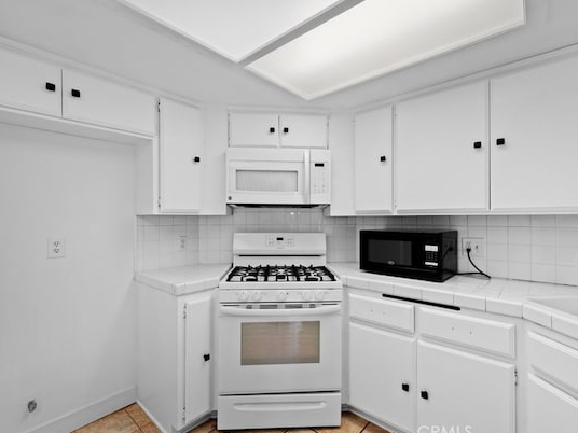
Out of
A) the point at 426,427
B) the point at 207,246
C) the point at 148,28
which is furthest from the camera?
the point at 207,246

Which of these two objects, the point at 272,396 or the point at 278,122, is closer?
the point at 272,396

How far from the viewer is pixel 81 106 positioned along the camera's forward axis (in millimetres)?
1675

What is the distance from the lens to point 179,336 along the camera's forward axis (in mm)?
1765

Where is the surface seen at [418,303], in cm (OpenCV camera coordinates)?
(76, 50, 166)

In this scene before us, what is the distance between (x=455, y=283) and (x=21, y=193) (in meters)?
2.62

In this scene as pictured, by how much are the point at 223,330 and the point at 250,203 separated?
2.95 ft

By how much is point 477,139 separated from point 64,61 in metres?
2.40

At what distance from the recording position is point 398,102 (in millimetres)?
2011

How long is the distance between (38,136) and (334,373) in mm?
2334

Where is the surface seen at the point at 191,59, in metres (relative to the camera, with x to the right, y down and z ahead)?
(-0.54, -0.88, 1.60)

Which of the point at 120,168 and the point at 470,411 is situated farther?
the point at 120,168

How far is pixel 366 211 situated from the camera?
219 cm

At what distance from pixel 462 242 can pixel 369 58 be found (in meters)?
1.41

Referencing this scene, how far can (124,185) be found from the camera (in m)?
2.14

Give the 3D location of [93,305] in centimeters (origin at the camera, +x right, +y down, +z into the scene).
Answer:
(-132, 60, 200)

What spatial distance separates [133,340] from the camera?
7.13ft

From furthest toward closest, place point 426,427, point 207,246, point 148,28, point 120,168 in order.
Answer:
point 207,246 → point 120,168 → point 426,427 → point 148,28

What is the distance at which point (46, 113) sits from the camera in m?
1.56

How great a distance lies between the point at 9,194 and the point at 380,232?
2.26 m

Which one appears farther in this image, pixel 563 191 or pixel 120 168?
pixel 120 168

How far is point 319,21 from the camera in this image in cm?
124

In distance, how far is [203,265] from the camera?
2476 millimetres
